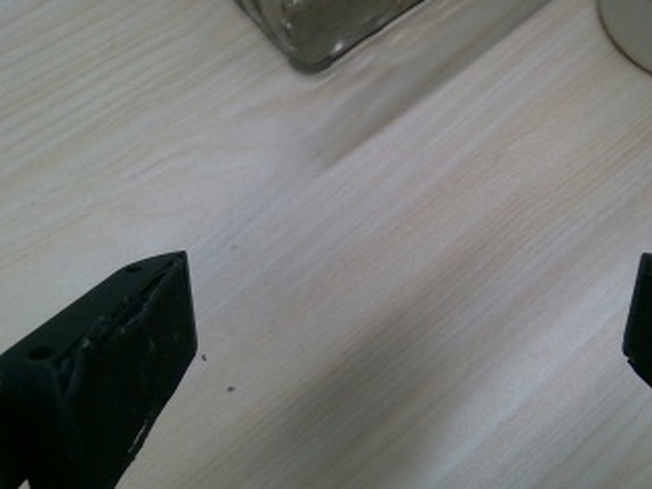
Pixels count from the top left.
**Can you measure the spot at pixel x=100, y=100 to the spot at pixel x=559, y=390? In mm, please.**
208

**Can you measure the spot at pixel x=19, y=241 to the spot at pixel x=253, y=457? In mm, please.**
118

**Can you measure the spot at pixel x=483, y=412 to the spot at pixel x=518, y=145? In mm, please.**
104

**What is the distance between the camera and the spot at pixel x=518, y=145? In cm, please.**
17.3

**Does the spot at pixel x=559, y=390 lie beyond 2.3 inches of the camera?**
yes

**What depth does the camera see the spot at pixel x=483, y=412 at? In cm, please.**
14.5

